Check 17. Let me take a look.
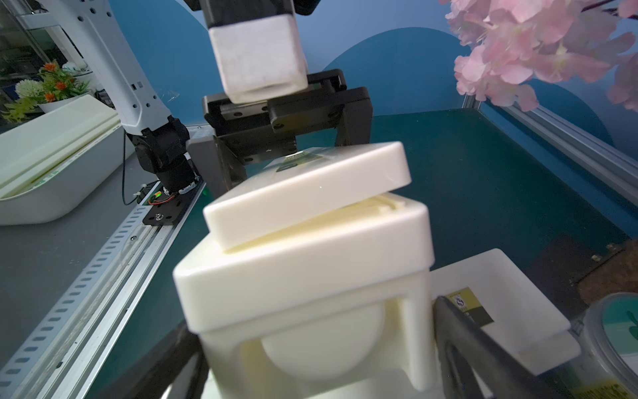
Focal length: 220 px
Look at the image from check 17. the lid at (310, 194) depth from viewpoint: 6.7 centimetres.
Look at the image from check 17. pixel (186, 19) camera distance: 59.1 centimetres.
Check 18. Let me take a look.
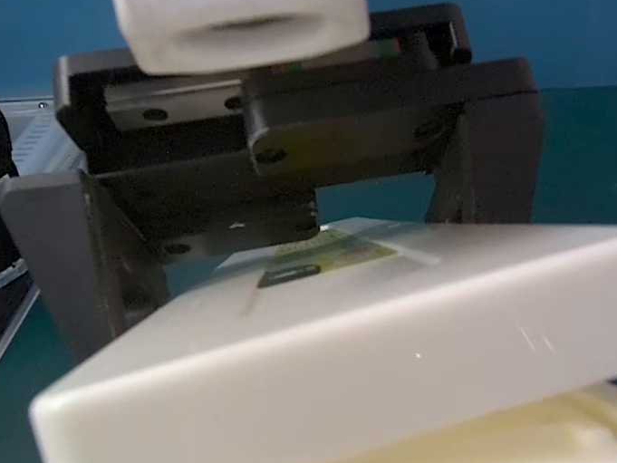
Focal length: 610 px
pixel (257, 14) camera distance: 8.2 centimetres.
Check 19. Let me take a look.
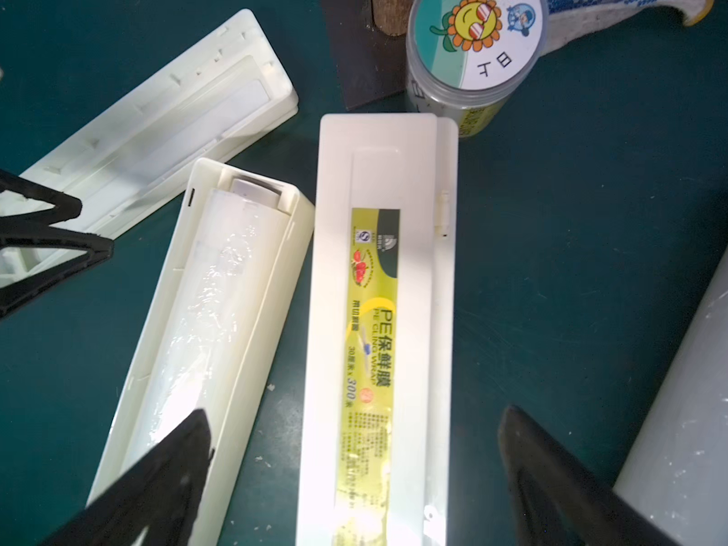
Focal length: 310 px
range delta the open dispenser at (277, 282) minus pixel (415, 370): 5.4 centimetres.
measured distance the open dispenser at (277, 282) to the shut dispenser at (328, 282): 6.8 centimetres.
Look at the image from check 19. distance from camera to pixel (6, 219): 15.8 centimetres.
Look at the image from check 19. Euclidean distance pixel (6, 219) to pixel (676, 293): 45.1 centimetres.
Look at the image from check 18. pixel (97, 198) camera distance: 14.6 centimetres.
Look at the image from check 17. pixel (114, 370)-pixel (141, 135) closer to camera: Pixel (114, 370).
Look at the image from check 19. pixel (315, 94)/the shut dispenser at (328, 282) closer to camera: The shut dispenser at (328, 282).
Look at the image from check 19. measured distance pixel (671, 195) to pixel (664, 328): 9.7 centimetres.
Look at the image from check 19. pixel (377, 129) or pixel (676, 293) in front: Pixel (377, 129).
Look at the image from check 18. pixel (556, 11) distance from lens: 66.1 centimetres.
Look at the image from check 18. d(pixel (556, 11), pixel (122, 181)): 62.7 centimetres.
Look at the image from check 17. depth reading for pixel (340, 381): 7.6 centimetres.
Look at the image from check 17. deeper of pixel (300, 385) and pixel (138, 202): Pixel (138, 202).
